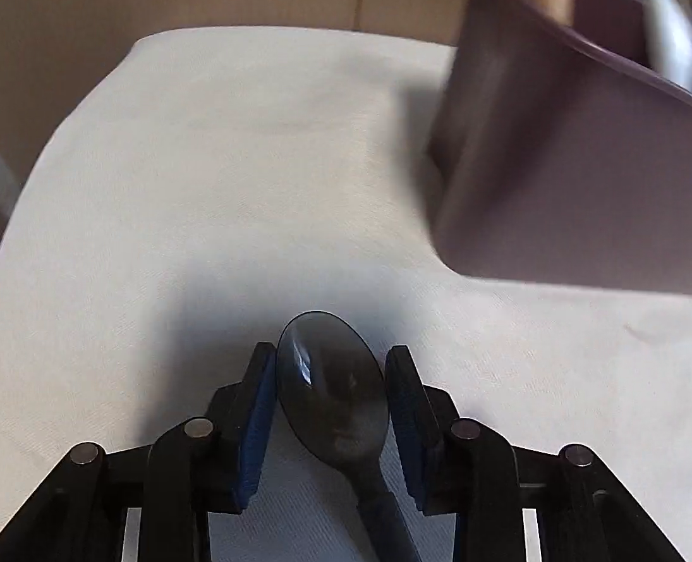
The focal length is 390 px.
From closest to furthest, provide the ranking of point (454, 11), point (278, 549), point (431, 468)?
point (431, 468)
point (278, 549)
point (454, 11)

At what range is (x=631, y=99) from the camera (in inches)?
2.52

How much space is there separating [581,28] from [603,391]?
14.7 centimetres

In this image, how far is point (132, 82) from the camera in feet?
0.646

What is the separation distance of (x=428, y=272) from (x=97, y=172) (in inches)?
6.55

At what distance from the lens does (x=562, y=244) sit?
12.5 centimetres

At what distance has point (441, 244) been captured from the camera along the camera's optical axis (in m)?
0.149

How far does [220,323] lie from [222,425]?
0.058 m

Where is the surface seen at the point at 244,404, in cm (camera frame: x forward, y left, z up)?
(8.9, 2.4, -3.0)

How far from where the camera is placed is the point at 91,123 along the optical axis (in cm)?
17.9

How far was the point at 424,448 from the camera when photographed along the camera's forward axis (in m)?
0.078

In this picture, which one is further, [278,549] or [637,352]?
[637,352]

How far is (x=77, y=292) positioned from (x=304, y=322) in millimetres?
98

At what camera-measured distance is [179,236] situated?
14.9 cm

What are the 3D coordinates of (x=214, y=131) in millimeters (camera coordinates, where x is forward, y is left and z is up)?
(177, 66, 75)

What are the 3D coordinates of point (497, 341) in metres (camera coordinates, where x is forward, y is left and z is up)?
(0.139, -0.058, -0.023)

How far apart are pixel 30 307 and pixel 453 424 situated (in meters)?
0.169

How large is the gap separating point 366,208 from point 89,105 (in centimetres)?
18.9

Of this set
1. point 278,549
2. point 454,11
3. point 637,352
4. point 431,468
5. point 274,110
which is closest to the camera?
point 431,468

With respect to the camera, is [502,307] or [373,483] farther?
[502,307]

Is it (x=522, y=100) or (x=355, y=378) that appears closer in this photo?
(x=522, y=100)

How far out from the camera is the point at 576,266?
5.44 inches

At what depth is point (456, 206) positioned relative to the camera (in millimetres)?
131
